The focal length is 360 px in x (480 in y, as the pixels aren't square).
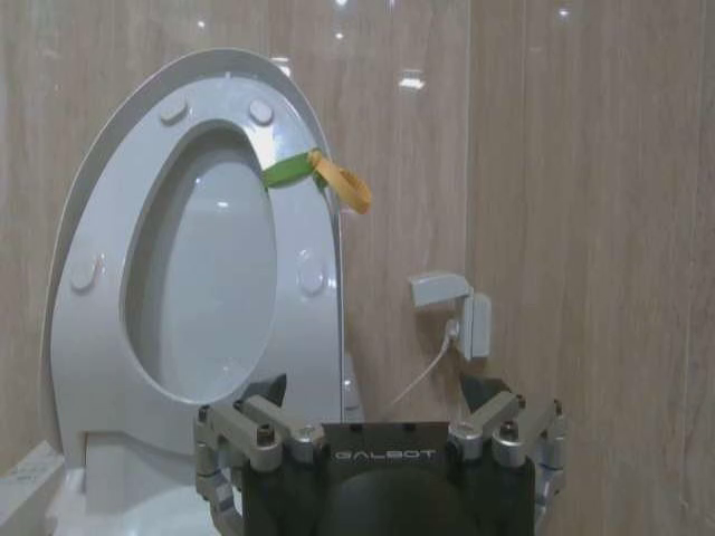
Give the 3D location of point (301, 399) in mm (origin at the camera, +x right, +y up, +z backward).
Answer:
(-77, -121, -466)

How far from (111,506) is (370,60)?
812mm

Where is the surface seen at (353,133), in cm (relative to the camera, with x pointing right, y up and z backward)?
(-1.7, 25.0, -86.2)

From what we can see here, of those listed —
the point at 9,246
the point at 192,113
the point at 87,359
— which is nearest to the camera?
the point at 87,359

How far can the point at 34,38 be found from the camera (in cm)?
80.8

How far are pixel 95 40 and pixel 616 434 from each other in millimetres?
1136

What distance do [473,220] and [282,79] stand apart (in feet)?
1.696

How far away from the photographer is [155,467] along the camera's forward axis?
48.2cm

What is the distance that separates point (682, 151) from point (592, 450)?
11.97 inches

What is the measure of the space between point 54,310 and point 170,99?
0.885 feet

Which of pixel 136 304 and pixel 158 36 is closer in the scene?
pixel 136 304

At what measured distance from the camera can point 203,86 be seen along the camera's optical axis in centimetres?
56.2

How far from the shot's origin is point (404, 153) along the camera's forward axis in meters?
0.871

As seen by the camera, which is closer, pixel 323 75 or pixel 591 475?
pixel 591 475

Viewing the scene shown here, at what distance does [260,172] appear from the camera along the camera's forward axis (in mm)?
568

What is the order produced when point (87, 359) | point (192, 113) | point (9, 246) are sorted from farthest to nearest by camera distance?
point (9, 246) → point (192, 113) → point (87, 359)

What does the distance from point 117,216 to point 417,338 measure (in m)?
0.617

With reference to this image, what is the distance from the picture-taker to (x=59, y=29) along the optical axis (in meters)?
0.812

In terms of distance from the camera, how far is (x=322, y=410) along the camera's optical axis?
18.49 inches

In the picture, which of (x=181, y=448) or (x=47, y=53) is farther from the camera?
(x=47, y=53)

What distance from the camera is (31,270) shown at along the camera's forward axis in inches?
31.14

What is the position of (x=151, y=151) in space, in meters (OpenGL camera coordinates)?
(-0.304, 0.134, -0.524)

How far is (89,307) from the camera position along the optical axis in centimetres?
46.0
